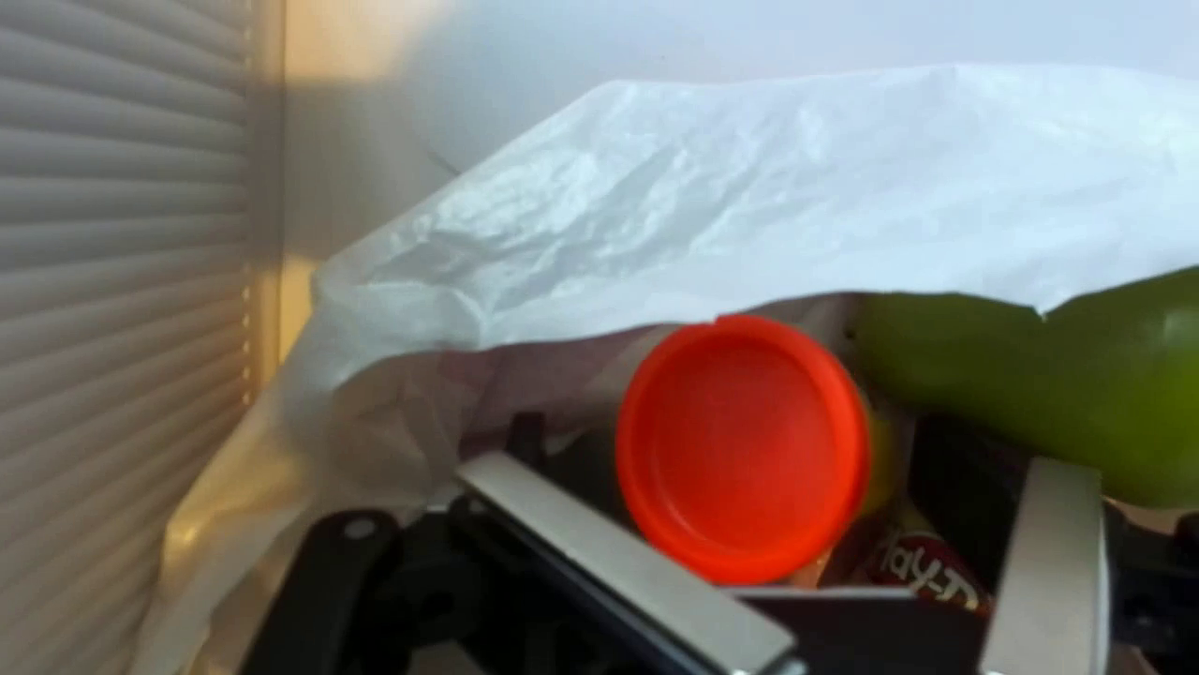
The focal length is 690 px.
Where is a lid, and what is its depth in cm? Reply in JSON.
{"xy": [743, 437], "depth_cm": 12.6}
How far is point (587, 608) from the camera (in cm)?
8.6
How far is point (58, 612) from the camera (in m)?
0.110
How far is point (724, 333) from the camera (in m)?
0.124
